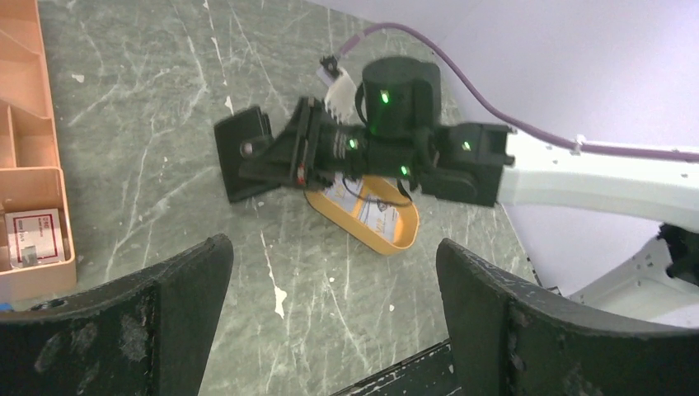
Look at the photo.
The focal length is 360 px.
**Question:** Quick sanity check: is the tray at (32, 183) closer than 15 centimeters to the end effector tips? True or false?
**Answer:** false

